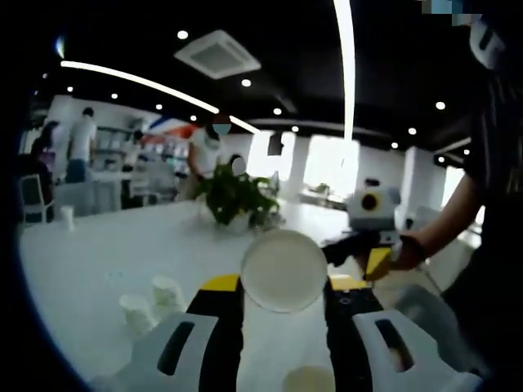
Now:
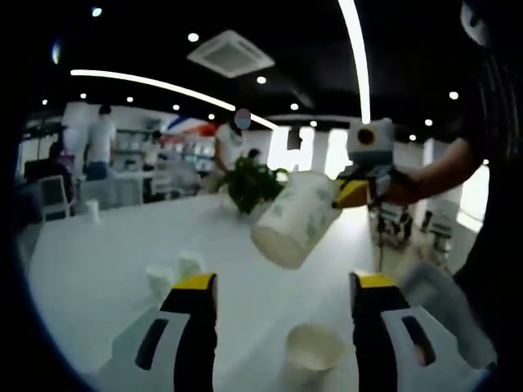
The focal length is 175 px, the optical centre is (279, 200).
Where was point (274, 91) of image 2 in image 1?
[257, 94]
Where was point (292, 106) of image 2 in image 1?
[275, 111]
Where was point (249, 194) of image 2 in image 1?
[228, 204]
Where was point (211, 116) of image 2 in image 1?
[193, 117]
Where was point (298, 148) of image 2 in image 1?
[279, 154]
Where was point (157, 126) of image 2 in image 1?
[139, 126]
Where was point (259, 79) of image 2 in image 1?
[244, 82]
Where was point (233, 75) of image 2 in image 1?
[218, 77]
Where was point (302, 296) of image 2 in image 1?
[289, 323]
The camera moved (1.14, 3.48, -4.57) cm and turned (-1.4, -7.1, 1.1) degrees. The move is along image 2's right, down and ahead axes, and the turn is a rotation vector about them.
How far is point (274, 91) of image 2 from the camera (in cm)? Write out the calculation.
Same point in image 1: (257, 94)
Lens distortion: too large to triangulate
Depth by eye ≈ 350.2 cm
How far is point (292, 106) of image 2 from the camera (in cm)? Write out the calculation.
Same point in image 1: (275, 111)
Lens distortion: too large to triangulate
Depth by eye ≈ 390.1 cm
